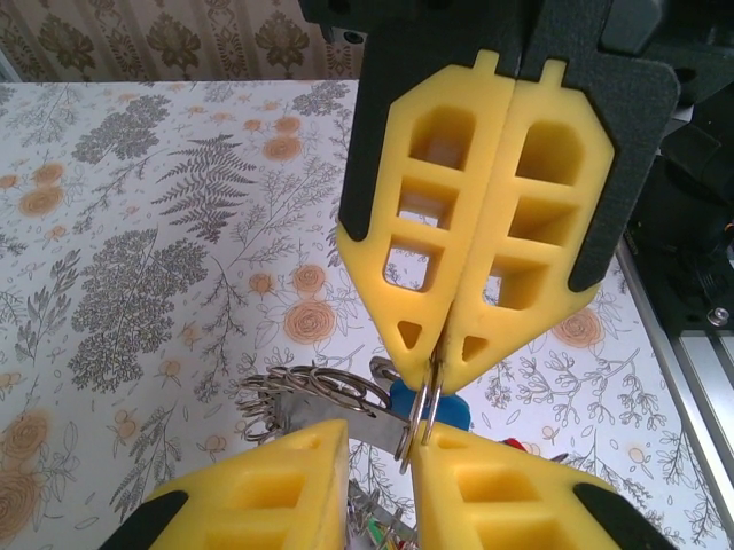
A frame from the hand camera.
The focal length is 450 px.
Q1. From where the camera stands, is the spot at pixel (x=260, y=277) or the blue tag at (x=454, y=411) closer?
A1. Pretty sure it's the blue tag at (x=454, y=411).

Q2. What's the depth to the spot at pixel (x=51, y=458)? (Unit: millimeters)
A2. 286 mm or so.

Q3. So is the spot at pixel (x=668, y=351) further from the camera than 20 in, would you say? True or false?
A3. False

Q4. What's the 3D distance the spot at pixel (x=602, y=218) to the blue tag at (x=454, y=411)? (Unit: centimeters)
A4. Just about 5.9 cm.

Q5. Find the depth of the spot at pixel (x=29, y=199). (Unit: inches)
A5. 17.1 in or so.

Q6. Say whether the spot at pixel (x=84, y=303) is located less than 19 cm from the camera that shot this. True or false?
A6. False

